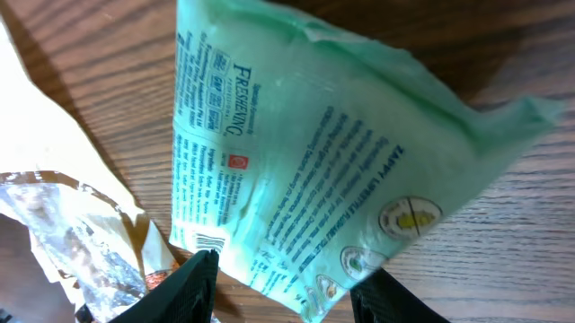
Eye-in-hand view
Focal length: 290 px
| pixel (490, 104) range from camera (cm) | 7.0 |
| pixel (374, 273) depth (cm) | 7.6 |
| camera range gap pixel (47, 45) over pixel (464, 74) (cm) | 4.2 |
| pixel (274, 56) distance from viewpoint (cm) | 7.4 |
